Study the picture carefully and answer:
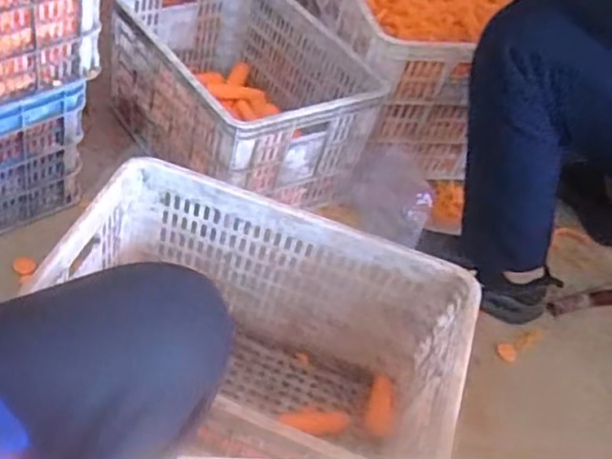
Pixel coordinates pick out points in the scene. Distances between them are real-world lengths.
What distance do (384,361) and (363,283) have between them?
169 mm

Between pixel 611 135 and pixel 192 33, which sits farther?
pixel 192 33

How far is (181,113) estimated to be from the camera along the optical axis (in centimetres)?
127.3

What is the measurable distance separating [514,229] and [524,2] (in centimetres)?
36.1

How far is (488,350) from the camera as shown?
1.241 meters

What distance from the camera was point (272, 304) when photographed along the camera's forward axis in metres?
1.084

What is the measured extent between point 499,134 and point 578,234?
550 mm

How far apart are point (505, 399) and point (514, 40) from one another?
0.582 metres

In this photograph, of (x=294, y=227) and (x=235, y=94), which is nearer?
(x=294, y=227)

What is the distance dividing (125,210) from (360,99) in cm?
50.6

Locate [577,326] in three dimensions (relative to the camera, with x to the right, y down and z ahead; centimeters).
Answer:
(52.5, 20.6, 142.0)

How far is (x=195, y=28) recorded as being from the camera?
1.595 meters

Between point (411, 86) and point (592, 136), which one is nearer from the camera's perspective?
point (592, 136)

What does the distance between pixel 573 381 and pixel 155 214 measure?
85.0 cm

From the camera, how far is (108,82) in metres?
1.479

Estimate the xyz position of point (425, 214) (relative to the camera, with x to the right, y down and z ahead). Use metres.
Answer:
(0.207, -0.020, 1.283)

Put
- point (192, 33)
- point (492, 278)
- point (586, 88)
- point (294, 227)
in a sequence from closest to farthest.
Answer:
point (294, 227) < point (586, 88) < point (492, 278) < point (192, 33)

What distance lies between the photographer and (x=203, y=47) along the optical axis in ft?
5.367

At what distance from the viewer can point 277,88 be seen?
5.180 feet

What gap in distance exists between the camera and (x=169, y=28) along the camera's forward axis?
1520 mm

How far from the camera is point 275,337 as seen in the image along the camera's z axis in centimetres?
112.3

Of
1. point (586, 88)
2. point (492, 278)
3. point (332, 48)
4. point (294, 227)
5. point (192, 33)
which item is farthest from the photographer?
point (192, 33)

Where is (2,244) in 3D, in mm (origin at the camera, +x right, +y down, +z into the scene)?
(-578, 25, 1156)
